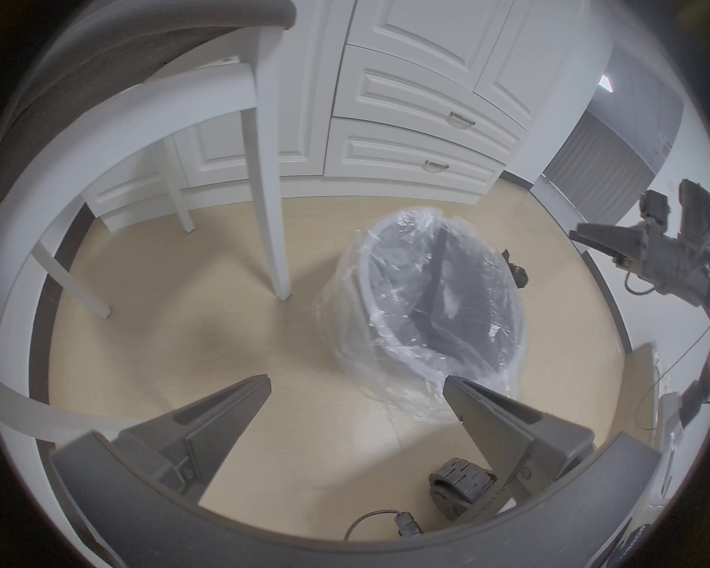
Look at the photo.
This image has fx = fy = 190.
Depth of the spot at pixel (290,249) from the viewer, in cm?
I'd say 47.5 cm.
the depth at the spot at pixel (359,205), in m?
Close to 0.627 m.
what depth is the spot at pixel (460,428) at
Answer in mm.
Looks like 317 mm.
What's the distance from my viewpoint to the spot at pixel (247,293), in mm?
About 390 mm from the camera.
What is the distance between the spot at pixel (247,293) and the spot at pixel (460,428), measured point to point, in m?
I'd say 0.551 m.
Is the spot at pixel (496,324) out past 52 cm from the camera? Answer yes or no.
No.
